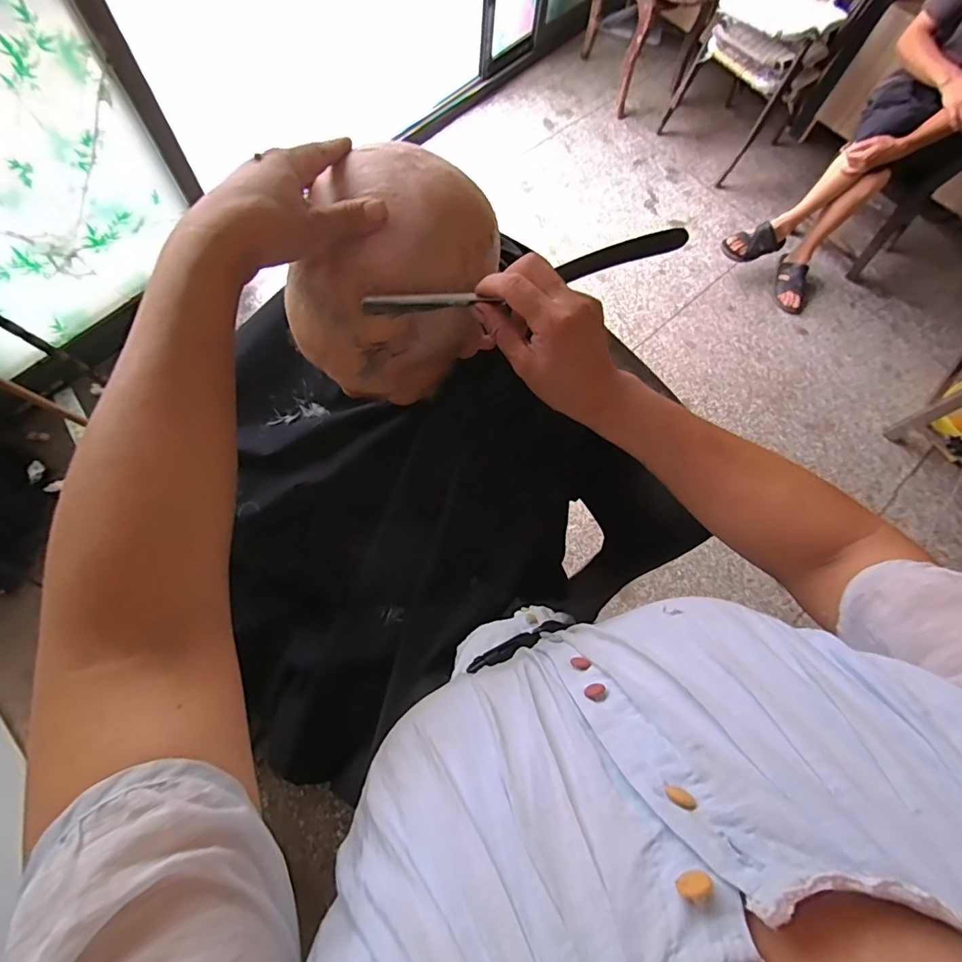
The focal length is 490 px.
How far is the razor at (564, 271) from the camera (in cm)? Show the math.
Edge pixels: (366, 313), (689, 239)
Physical size across the view ≈ 23.7 cm
Apparent size = √((689 − 366)² + (313 − 239)²) = 331 px
Depth = focal length × physical size / apparent size = 490 × 23.7 / 331 = 35.1 cm
